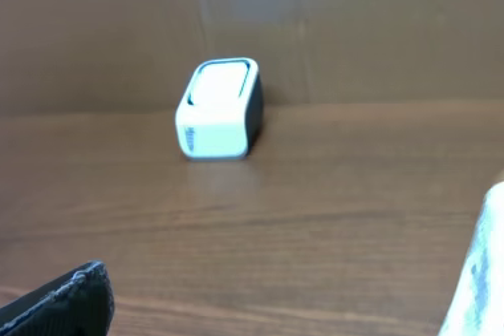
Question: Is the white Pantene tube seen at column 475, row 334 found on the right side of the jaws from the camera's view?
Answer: yes

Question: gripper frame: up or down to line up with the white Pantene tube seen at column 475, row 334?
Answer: down

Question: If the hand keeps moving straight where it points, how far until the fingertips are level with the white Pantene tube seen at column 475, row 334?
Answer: 0.091 meters

